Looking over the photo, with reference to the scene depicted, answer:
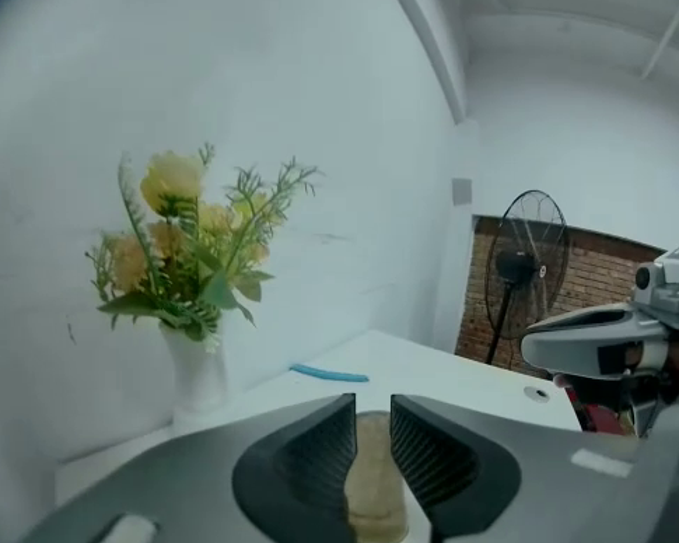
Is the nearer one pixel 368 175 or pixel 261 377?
pixel 261 377

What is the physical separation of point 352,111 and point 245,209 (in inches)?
18.04

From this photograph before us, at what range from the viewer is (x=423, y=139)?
831 millimetres

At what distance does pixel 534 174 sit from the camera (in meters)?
1.102

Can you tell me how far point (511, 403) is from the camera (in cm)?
27.2

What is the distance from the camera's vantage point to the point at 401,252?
757mm

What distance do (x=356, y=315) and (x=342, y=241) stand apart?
212 mm

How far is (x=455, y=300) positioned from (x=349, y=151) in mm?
1516

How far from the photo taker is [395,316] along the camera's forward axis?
80.2 cm

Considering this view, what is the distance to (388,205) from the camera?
63.9 cm

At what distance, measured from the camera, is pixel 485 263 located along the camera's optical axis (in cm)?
151.6

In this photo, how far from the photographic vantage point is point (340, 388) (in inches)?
13.68

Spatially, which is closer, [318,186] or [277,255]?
[277,255]

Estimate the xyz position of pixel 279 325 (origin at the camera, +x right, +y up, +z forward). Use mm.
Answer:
(-109, -94, 366)

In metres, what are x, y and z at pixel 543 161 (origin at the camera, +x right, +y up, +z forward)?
(1.433, 0.872, 1.051)

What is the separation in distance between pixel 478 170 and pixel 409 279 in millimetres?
1169

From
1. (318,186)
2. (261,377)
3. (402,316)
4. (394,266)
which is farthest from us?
(402,316)

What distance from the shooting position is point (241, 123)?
0.892ft

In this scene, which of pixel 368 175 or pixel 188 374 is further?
pixel 368 175

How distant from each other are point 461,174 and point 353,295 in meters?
1.458

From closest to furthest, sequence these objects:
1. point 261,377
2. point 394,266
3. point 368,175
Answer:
1. point 261,377
2. point 368,175
3. point 394,266

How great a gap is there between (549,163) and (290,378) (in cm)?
200.4

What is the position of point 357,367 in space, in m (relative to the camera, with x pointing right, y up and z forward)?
(0.036, -0.208, 0.427)
